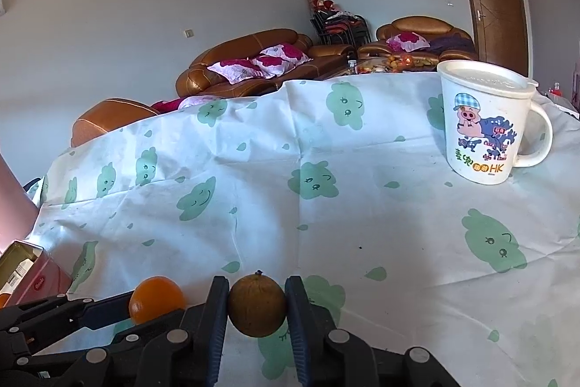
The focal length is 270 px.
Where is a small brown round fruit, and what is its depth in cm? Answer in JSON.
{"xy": [257, 304], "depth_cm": 10.4}
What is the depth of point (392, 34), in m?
2.669
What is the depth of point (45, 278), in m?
0.205
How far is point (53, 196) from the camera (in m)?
0.437
